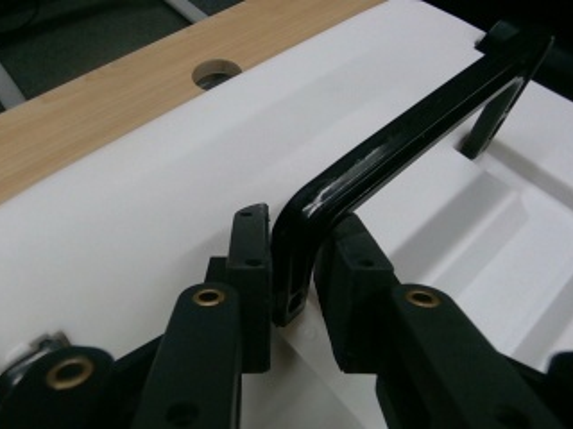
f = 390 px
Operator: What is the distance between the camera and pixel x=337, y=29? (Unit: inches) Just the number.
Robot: 7.6
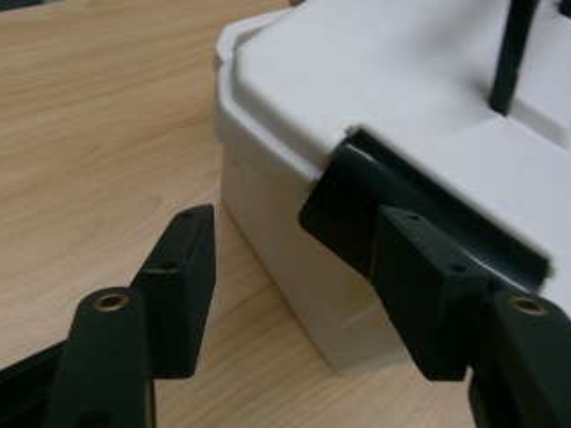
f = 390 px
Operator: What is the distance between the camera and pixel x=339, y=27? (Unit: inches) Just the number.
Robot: 6.0
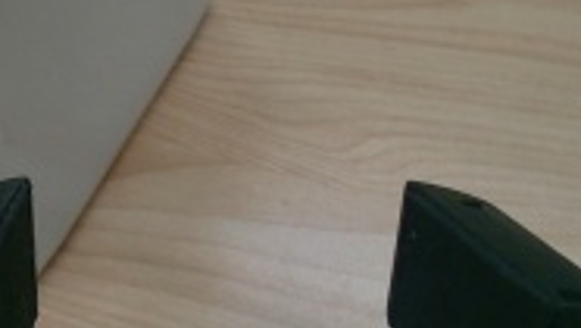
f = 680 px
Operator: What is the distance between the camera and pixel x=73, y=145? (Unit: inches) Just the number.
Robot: 8.4
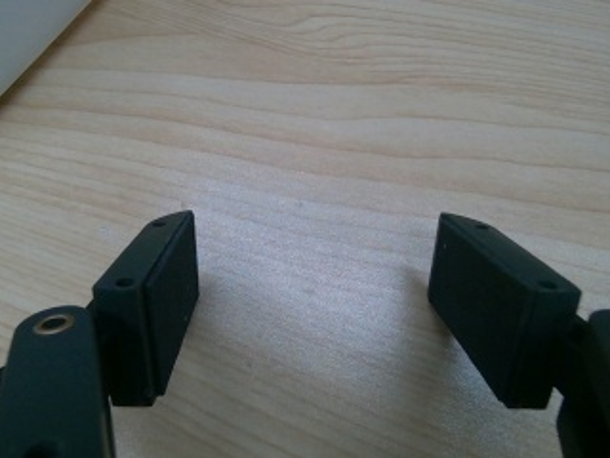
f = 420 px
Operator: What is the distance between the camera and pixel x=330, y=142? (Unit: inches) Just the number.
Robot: 5.2
